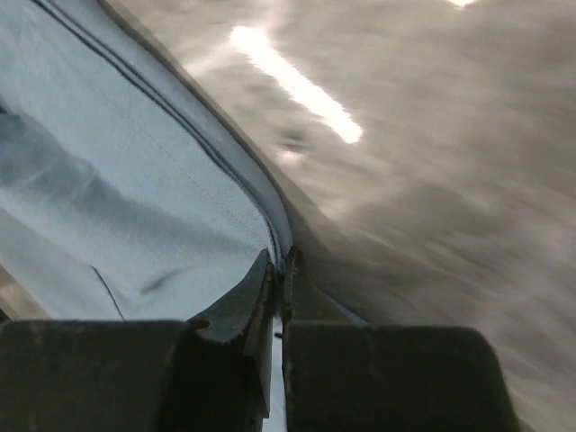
[request] Give the pixel coordinates of a grey-blue cloth. Write "null" for anything that's not in the picture.
[reply] (116, 179)
